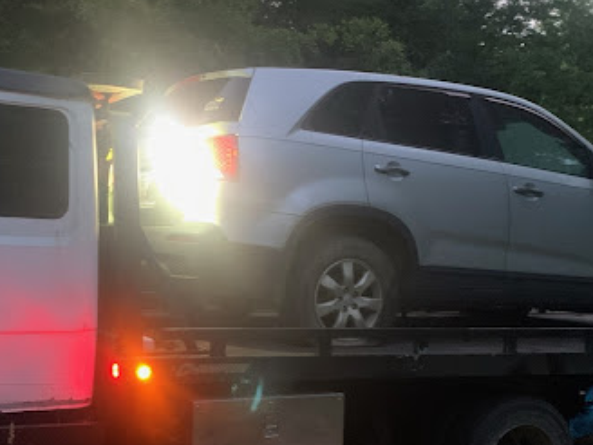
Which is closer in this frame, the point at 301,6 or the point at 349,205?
the point at 349,205

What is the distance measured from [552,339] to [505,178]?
1.06 m

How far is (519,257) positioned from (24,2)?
6340 mm

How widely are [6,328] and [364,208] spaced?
89.2 inches

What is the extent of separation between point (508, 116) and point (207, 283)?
250cm

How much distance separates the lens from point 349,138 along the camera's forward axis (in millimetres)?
5851

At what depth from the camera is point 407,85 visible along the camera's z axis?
6260 millimetres

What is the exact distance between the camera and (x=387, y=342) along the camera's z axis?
5.41 metres

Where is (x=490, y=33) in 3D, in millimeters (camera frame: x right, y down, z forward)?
(4211, -4108, 22348)

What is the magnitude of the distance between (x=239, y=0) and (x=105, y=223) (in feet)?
25.8

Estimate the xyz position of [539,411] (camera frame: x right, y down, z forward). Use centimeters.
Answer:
(150, 118, 623)

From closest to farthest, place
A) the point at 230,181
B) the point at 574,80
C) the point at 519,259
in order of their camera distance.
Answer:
the point at 230,181, the point at 519,259, the point at 574,80

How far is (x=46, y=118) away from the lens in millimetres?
4521

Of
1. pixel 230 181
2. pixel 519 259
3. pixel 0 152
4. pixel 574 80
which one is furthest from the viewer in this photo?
pixel 574 80

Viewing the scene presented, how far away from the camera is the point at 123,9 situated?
9.90 metres

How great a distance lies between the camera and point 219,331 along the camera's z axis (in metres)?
4.81

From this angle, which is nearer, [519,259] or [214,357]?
[214,357]

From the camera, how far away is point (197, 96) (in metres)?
5.95

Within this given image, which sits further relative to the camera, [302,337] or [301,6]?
[301,6]

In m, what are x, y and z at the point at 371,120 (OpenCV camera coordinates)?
(0.44, -0.61, 6.01)

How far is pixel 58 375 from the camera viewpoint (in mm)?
4477

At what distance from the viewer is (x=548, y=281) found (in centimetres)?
656

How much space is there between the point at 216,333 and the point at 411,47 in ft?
59.0
